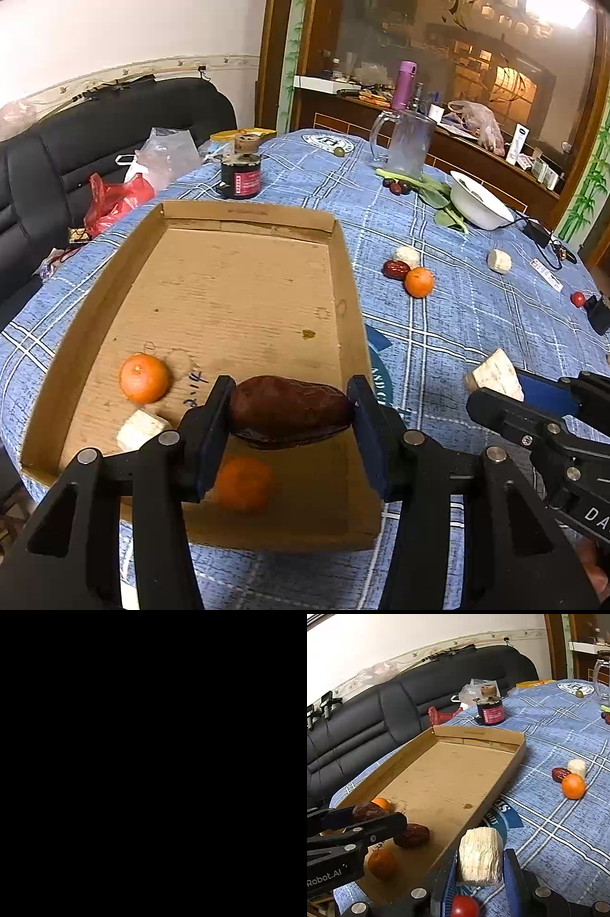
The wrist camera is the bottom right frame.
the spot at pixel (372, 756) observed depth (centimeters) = 113.0
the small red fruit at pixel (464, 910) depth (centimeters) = 13.7
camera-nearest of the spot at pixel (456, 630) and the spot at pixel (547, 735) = spot at pixel (547, 735)
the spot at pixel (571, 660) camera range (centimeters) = 123.4
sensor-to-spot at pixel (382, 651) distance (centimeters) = 115.7
